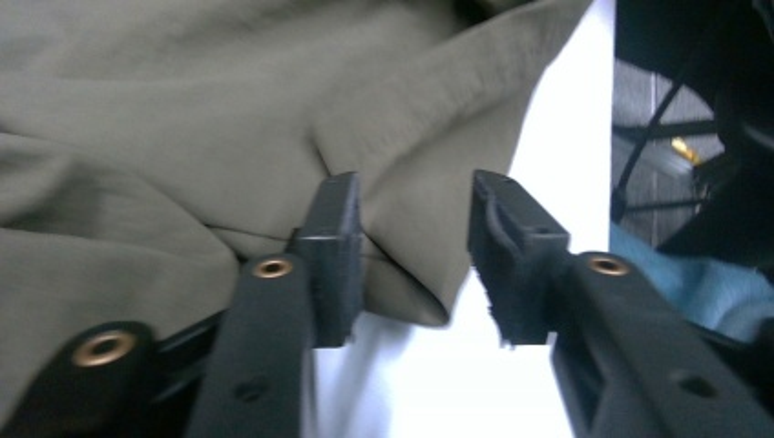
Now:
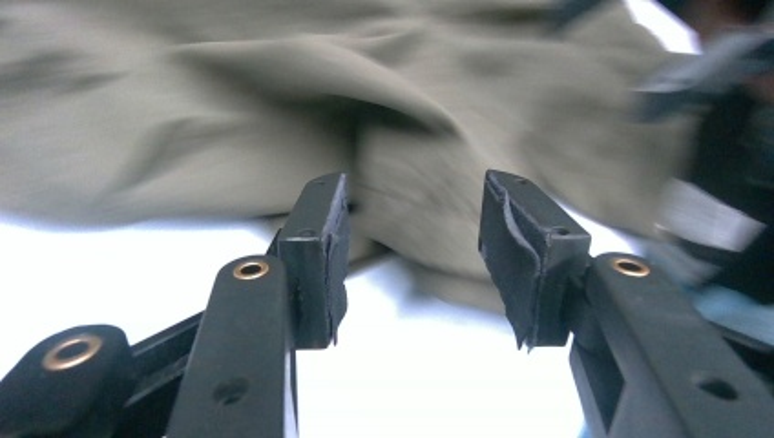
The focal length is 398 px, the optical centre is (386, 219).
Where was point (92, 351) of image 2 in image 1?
on the gripper
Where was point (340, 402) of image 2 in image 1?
out of view
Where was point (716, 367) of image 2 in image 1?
on the gripper
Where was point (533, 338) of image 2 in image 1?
on the gripper
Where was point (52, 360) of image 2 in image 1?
on the gripper
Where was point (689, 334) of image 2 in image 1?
on the gripper
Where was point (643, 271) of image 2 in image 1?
on the gripper
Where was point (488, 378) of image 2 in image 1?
out of view
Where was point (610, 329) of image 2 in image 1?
on the gripper
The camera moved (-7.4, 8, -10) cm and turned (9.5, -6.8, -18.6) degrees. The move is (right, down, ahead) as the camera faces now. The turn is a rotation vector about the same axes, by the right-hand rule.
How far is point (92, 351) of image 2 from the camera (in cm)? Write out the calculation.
Match in image 1: it moves with the camera, so can't triangulate
Depth by eye ~ 5.8 cm
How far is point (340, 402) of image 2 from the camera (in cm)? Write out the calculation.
Match in image 1: out of view, so can't triangulate
Depth by eye ~ 14.6 cm
